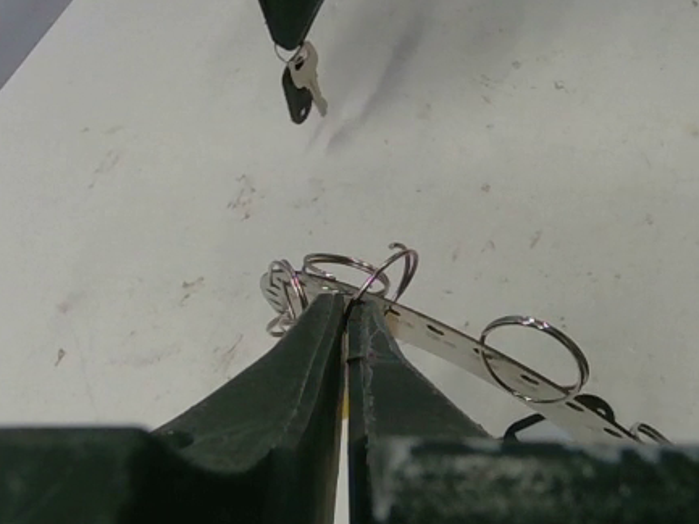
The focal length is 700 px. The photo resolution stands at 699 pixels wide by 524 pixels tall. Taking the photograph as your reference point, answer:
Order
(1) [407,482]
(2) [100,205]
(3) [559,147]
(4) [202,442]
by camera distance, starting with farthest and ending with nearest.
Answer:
(2) [100,205] > (3) [559,147] > (4) [202,442] > (1) [407,482]

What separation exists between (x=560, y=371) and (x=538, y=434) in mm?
30

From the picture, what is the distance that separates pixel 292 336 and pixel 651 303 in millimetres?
242

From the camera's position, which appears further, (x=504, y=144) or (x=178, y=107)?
(x=178, y=107)

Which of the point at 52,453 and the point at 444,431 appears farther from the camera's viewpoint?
the point at 444,431

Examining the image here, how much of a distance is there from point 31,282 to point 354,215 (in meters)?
0.245

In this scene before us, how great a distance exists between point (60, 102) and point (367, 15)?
0.287 m

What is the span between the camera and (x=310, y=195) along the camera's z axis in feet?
1.405

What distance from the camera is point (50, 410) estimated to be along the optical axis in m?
0.426

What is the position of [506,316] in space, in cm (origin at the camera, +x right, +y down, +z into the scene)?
(7.6, 2.6, 33.6)

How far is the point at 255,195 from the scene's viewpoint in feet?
1.468

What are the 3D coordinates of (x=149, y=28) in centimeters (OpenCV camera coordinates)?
(-17.6, -20.6, 61.1)

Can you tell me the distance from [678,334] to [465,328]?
9.6 centimetres

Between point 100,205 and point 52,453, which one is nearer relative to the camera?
point 52,453

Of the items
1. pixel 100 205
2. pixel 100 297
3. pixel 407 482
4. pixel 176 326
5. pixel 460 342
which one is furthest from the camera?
pixel 100 205

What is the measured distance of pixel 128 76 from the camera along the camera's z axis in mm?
582

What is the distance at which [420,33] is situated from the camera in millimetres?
463

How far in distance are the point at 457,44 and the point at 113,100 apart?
0.957 feet

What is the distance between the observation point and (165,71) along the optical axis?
0.563 meters

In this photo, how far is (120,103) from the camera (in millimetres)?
565

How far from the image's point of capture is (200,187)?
472 millimetres

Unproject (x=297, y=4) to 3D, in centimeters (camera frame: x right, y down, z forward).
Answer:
(-2.6, -13.0, 34.7)

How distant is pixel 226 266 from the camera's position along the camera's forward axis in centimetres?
42.6
